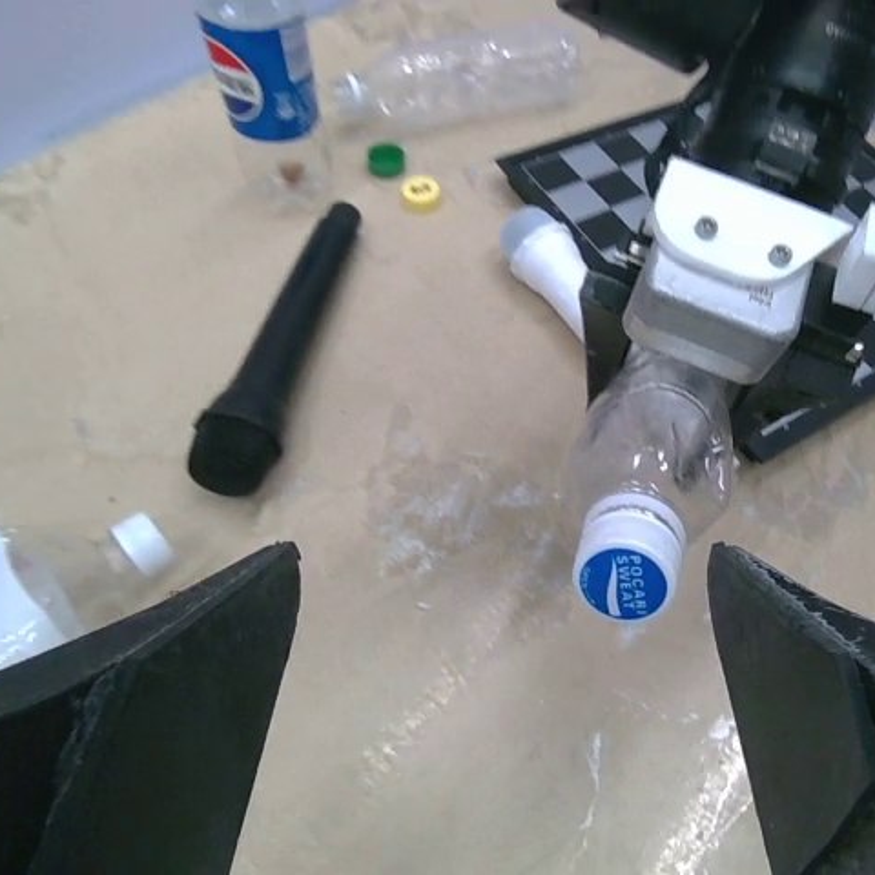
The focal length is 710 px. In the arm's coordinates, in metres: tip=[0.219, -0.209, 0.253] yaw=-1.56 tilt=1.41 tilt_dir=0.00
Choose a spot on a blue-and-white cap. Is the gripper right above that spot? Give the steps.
Blue-and-white cap: at (629, 566)
Where the gripper would land: (474, 754)
Error right in the picture ≈ 0.037 m
Error up in the picture ≈ 0.018 m
Picture right, in the arm's axes = (cos(yaw), sin(yaw)) = (cos(-1.56), sin(-1.56)) = (0.011, -1.000)
Picture up, in the arm's axes = (-sin(yaw), cos(yaw)) = (1.000, 0.011)
Move = error right * picture right + error up * picture up = 0.037 * (0.011, -1.000) + 0.018 * (1.000, 0.011) = (0.018, -0.037) m
New position = tip + move = (0.219, -0.209) + (0.018, -0.037) = (0.237, -0.246) m
Length of the move = sqrt(0.018^2 + (-0.037)^2) = 0.041 m
Lined up (within 0.02 m)? 0.041 >= 0.02, so no
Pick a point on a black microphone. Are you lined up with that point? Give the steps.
Black microphone: at (283, 347)
Where the gripper would land: (474, 754)
Error right in the picture ≈ -0.127 m
Error up in the picture ≈ 0.221 m
Picture right, in the arm's axes = (cos(yaw), sin(yaw)) = (cos(-1.56), sin(-1.56)) = (0.011, -1.000)
Picture up, in the arm's axes = (-sin(yaw), cos(yaw)) = (1.000, 0.011)
Move = error right * picture right + error up * picture up = -0.127 * (0.011, -1.000) + 0.221 * (1.000, 0.011) = (0.220, 0.129) m
New position = tip + move = (0.219, -0.209) + (0.220, 0.129) = (0.439, -0.080) m
Length of the move = sqrt(0.220^2 + 0.129^2) = 0.255 m
Lined up (within 0.02 m)? 0.255 >= 0.02, so no
